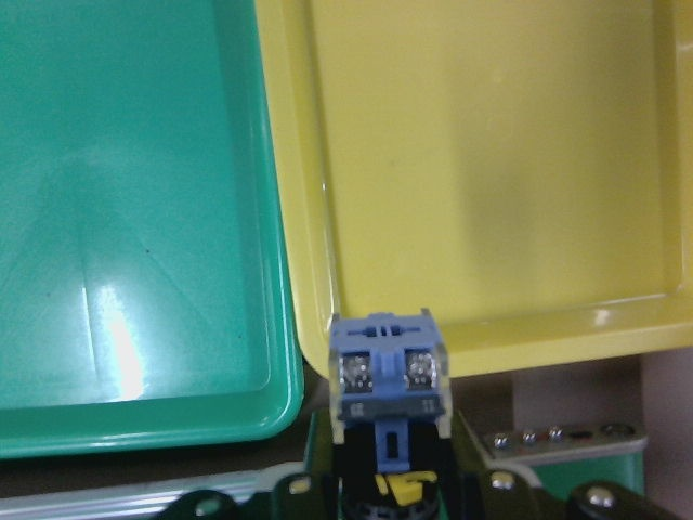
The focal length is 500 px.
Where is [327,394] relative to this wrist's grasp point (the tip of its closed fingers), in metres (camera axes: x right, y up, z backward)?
(-0.024, -0.022, -0.141)

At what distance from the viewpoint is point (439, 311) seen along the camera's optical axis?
0.309 metres

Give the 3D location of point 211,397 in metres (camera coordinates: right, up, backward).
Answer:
(-0.084, -0.083, -0.308)

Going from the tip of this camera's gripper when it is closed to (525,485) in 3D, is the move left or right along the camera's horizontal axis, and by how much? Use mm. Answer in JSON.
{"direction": "right", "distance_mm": 27}

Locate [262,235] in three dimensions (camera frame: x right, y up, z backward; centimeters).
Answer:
(-5.0, 1.5, -29.6)

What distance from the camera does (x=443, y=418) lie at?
0.133 meters

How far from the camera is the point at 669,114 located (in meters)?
0.299

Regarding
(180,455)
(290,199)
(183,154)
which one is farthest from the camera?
(180,455)

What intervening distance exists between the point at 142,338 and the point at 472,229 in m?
0.210

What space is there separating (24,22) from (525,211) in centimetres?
30.9

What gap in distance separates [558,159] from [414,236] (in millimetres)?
98

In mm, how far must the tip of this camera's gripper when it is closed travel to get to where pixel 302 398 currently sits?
135

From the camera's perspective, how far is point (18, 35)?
28.2 centimetres

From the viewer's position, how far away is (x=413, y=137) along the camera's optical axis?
29.6 centimetres

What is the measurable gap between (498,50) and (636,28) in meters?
0.083

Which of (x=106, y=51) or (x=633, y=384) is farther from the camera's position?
(x=633, y=384)

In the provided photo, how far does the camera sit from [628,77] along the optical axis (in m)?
0.297

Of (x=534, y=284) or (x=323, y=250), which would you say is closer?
(x=323, y=250)

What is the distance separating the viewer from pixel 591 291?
1.021 feet

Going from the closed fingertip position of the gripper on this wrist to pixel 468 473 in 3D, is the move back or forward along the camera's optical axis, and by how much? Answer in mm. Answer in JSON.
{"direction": "back", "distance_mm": 41}

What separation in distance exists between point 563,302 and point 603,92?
0.128 meters

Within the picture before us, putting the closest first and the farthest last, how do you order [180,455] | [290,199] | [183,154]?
[290,199]
[183,154]
[180,455]

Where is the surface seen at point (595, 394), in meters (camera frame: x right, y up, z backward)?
(0.158, -0.085, -0.320)

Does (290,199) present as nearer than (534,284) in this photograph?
Yes

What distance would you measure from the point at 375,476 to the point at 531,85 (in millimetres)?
250

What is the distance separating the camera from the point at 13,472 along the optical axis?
1.018ft

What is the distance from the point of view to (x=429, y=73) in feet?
0.958
